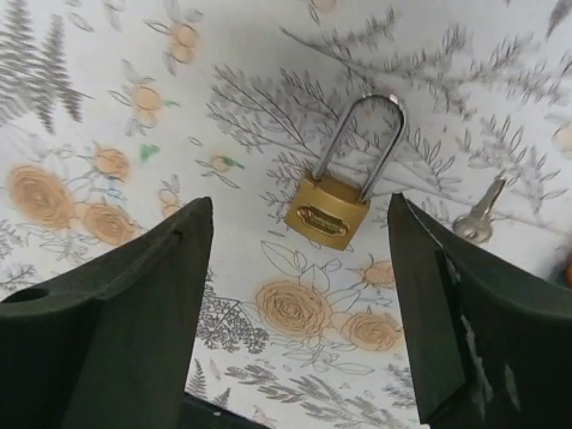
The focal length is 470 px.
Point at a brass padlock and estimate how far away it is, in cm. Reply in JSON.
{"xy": [326, 211], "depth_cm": 19.6}
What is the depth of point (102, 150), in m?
0.225
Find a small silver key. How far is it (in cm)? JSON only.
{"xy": [474, 227], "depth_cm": 19.6}
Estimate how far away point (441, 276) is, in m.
0.095
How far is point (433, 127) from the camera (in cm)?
18.0
